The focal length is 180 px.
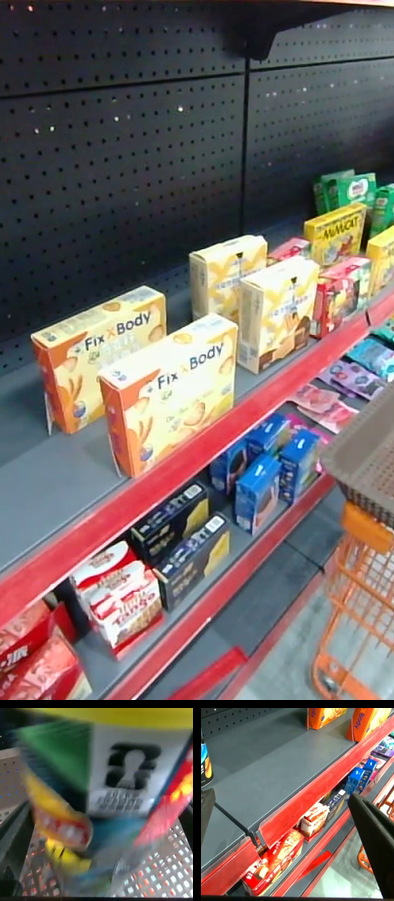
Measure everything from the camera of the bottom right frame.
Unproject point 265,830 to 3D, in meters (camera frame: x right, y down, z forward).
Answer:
(-0.049, 0.038, 0.268)

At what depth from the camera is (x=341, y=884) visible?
43.33 inches

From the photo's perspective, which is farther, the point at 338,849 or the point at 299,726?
the point at 338,849

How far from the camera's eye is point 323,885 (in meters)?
1.075

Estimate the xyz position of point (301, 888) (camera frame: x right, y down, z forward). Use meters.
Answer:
(0.016, 0.465, 1.000)

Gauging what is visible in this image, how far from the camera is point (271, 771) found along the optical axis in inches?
14.03

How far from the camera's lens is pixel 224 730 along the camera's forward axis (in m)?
0.439

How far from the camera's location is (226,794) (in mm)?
301

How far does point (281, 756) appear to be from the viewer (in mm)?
396

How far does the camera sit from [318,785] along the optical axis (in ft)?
1.161

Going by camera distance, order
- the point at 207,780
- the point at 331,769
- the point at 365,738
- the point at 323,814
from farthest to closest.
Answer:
the point at 323,814, the point at 365,738, the point at 331,769, the point at 207,780

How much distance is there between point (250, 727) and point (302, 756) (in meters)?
0.185

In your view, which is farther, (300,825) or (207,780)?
(300,825)

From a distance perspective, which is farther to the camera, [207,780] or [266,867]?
[266,867]

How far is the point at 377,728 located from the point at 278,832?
396 millimetres

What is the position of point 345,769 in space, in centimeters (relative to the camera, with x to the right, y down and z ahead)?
(10.3, -7.6, 42.2)

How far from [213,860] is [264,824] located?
0.284 ft

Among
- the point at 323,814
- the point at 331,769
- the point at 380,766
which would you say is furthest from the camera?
the point at 380,766

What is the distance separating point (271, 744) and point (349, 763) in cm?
18.6

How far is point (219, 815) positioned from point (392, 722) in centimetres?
55.1

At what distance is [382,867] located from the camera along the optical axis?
0.097 metres

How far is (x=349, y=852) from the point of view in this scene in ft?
4.094

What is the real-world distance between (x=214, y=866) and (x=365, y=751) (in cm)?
43.7
